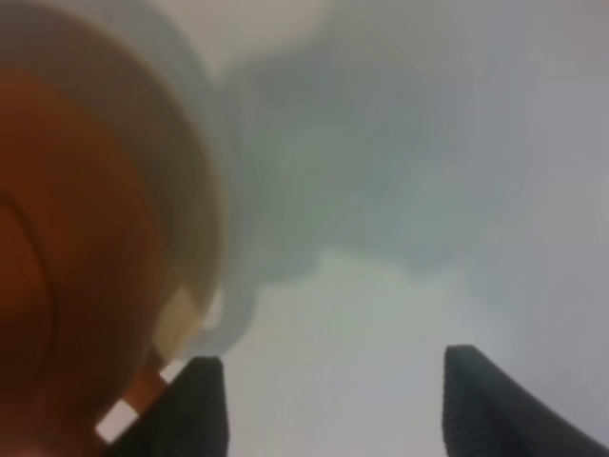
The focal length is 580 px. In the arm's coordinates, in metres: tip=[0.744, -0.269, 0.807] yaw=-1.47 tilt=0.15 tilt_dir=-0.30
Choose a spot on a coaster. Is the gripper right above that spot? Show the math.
Coaster: pixel (195, 208)
Going straight down, the gripper lands at: (297, 286)
Gap right in the image ≈ -0.029 m
Gap up in the image ≈ 0.025 m
Image right, in the arm's axes = (cos(yaw), sin(yaw)) = (cos(-1.47), sin(-1.47)) = (0.101, -0.995)
Image up, in the arm's axes = (-sin(yaw), cos(yaw)) = (0.995, 0.101)
Move = gap right × image right + gap up × image up = -0.029 × (0.101, -0.995) + 0.025 × (0.995, 0.101) = (0.022, 0.031) m
New position = tip + move = (0.744, -0.269) + (0.022, 0.031) = (0.766, -0.238) m
Length of the move = √(0.022² + 0.031²) = 0.038 m
Lined up (within 0.02 m)? 0.038 ≥ 0.02, so no
